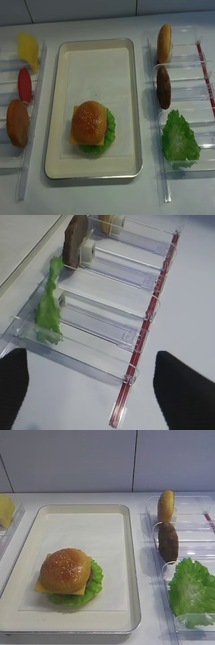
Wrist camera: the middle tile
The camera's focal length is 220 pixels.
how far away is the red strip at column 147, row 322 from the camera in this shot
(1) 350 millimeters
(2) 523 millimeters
(1)
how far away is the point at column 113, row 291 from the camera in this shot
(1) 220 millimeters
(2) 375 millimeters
(2)
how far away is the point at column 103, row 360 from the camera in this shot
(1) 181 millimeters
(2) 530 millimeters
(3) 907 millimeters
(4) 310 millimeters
(4)
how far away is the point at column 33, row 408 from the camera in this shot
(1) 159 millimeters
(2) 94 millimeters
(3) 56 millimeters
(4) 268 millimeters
(4)
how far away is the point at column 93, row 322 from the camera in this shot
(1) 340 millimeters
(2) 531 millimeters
(1)
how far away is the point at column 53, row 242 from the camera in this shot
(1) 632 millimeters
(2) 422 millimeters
(2)
